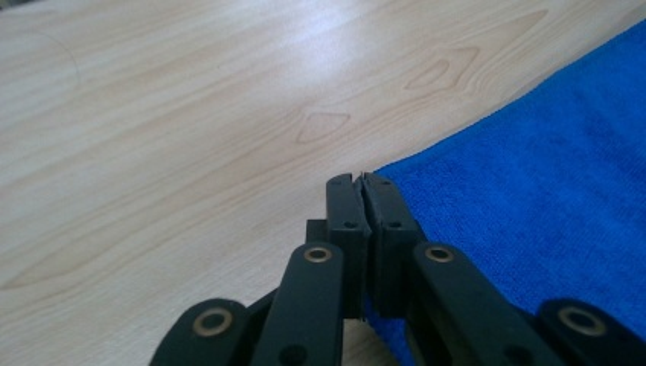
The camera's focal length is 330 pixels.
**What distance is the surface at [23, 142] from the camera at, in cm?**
15.3

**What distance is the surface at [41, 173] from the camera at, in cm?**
14.5

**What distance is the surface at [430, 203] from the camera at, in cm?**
13.7

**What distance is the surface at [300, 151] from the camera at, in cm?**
15.6

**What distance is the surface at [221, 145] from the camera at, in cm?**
15.6

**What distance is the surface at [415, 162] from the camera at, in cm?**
15.1

